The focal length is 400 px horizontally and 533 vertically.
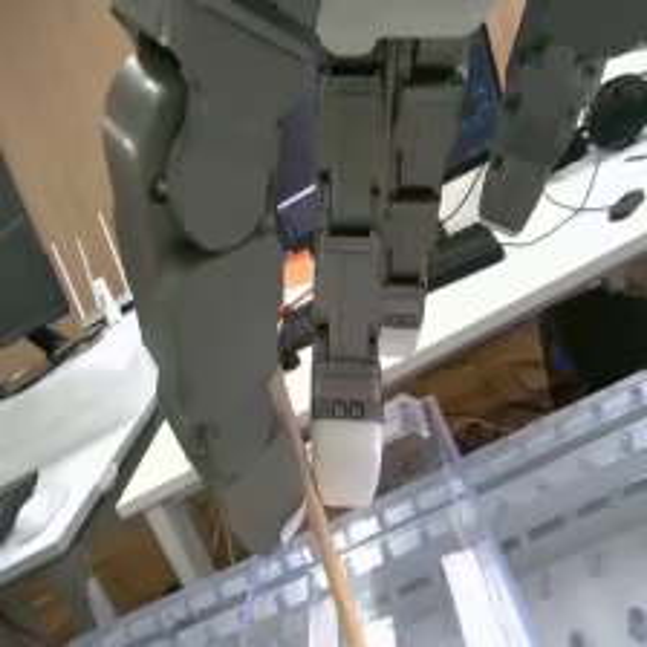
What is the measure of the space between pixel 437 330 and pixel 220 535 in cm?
140.2

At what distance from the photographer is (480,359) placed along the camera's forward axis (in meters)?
1.774

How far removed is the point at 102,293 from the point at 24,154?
2.206m

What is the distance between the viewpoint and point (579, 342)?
32.55 inches

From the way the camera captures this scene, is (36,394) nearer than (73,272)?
Yes

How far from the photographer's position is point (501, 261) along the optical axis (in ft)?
2.107

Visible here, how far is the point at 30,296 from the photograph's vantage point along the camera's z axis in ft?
2.703

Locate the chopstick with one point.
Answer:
(333, 567)

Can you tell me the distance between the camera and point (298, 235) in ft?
2.985

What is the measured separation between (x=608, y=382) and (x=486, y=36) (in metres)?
0.550

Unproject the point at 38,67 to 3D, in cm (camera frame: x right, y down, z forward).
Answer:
(-175.1, -116.1, 238.2)

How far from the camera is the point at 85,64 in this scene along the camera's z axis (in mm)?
2366

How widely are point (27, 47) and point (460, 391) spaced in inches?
112.81

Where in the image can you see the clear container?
(486, 579)

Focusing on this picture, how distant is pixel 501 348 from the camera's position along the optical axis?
177.4cm

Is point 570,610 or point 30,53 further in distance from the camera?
point 30,53

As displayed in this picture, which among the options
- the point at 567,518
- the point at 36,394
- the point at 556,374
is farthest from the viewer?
the point at 556,374

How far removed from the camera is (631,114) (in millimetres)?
762

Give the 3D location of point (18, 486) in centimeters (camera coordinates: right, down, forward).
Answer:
(-58.8, 23.7, 74.7)
